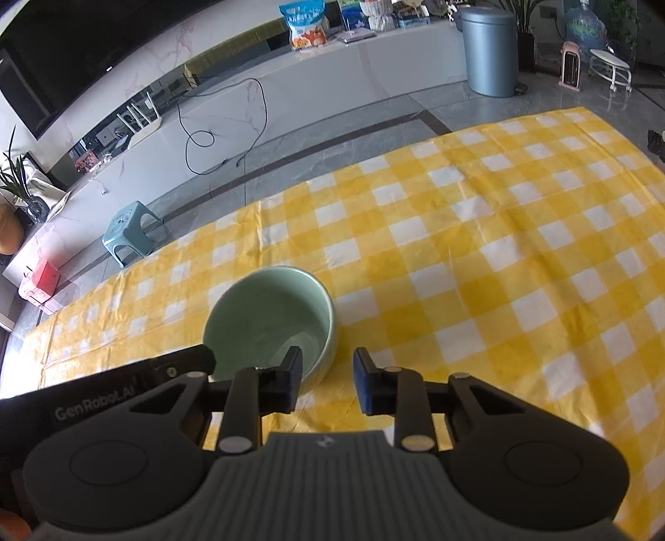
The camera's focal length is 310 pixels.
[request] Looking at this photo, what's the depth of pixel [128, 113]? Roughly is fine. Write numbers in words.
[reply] one hundred eleven centimetres
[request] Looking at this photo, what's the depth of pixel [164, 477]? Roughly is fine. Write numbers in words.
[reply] four centimetres
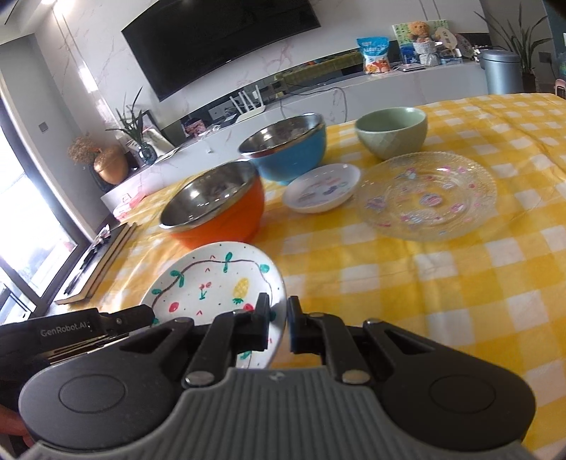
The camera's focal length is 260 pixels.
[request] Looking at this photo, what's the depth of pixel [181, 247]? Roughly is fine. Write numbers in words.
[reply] thirty-five centimetres
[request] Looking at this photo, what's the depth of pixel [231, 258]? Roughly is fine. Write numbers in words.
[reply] nineteen centimetres
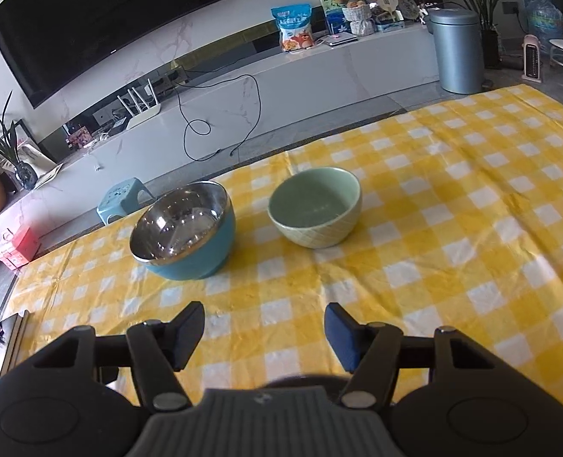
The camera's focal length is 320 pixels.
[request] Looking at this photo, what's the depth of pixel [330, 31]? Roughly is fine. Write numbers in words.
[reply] one hundred thirty-seven centimetres
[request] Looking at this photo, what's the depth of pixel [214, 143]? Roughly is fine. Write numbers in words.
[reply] one hundred forty-four centimetres
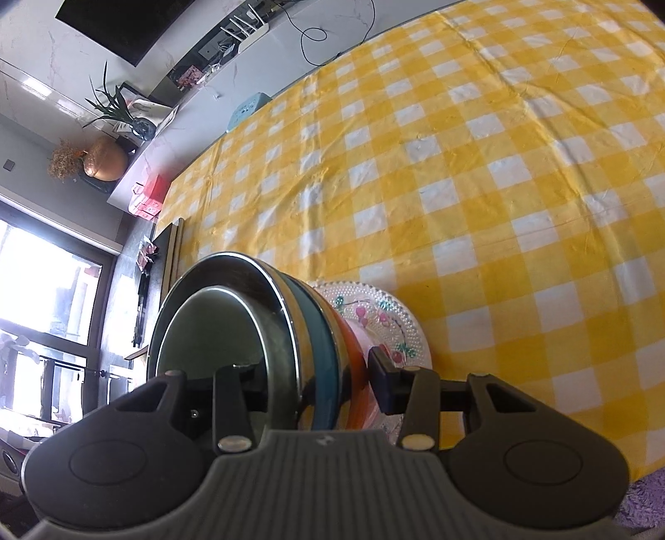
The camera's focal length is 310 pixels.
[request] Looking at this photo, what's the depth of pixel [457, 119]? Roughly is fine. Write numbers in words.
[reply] twenty-three centimetres
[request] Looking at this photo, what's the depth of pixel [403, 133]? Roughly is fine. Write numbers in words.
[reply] twenty-six centimetres
